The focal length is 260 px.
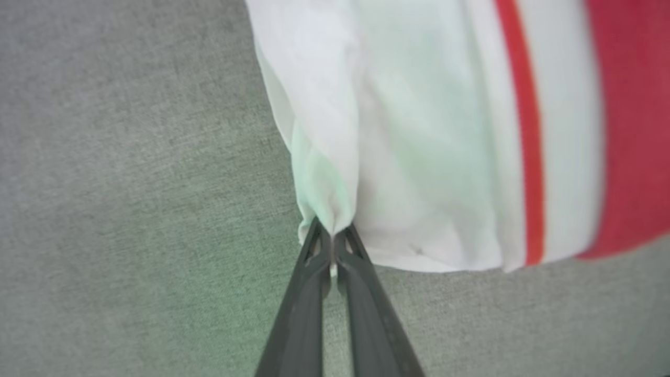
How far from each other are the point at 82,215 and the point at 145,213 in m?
0.034

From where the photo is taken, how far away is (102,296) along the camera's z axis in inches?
4.85

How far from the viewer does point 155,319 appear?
123 mm

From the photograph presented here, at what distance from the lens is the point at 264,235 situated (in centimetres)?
11.5

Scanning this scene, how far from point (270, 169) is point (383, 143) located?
1.95 inches

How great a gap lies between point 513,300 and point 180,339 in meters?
0.163

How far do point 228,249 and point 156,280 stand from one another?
40 millimetres

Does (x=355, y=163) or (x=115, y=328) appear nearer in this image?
(x=355, y=163)

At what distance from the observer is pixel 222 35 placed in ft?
0.363

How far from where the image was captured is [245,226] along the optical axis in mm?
115

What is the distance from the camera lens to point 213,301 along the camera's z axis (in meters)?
0.120

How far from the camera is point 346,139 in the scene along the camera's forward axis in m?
0.097

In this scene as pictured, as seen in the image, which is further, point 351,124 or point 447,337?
point 447,337

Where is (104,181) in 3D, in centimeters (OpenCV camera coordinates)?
(-10.7, 0.0, 11.7)

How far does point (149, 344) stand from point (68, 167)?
3.75 inches

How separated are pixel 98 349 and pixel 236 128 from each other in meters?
0.136

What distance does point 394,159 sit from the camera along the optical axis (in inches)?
3.95

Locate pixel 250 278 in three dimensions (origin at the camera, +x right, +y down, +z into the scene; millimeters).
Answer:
(-38, 44, 118)

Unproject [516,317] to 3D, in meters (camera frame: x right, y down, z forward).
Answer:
(0.090, 0.066, 0.123)

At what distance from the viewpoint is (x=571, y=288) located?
0.397 ft
